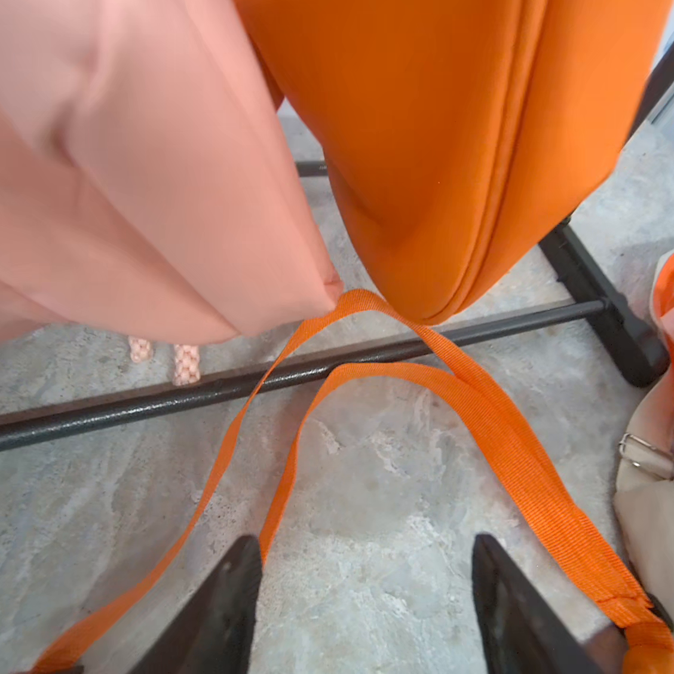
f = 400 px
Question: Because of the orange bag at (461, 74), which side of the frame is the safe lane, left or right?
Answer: left

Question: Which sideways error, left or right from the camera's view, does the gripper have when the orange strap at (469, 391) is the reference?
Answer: left

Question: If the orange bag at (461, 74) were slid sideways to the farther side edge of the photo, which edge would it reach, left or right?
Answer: left

